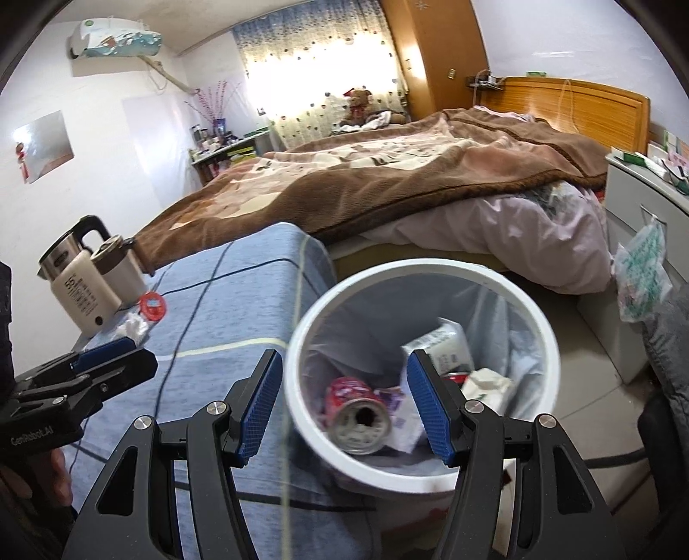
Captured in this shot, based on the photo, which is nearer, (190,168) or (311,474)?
(311,474)

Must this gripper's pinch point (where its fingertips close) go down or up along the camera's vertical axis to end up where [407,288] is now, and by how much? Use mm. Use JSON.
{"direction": "up", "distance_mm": 38}

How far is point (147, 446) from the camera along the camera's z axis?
5.1 centimetres

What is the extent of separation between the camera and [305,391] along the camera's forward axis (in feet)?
0.69

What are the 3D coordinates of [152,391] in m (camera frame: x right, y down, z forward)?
(-0.221, 0.118, 0.233)

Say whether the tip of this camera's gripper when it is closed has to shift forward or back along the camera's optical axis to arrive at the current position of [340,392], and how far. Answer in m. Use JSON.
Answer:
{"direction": "forward", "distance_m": 0.083}

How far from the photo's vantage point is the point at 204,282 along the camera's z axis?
39.4 cm

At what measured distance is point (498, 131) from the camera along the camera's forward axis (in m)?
0.87

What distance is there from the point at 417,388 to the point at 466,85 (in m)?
2.21

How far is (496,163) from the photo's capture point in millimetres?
603

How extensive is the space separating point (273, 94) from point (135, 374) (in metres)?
2.89

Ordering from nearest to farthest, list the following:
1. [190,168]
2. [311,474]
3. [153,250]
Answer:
[311,474] → [153,250] → [190,168]

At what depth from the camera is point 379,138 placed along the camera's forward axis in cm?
151.1

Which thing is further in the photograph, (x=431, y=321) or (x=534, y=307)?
(x=431, y=321)

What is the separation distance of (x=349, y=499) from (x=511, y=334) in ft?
0.83

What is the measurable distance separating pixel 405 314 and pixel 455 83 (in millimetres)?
2038

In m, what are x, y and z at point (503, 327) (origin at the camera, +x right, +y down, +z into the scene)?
(0.172, 0.040, 0.246)

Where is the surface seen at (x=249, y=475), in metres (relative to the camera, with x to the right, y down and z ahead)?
(-0.069, 0.138, 0.153)

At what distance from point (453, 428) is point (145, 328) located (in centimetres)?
41.0

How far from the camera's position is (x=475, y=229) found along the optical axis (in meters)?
0.54

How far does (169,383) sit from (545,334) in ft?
1.26

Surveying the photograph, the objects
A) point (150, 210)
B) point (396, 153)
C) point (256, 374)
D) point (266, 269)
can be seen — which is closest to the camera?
point (256, 374)

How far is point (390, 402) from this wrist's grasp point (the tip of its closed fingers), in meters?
0.12

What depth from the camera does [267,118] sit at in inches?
87.42

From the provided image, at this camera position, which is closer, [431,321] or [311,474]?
[311,474]

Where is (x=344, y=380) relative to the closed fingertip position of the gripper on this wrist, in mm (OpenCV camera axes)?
(1, 50, 115)

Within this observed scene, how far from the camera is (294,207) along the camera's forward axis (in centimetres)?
61.0
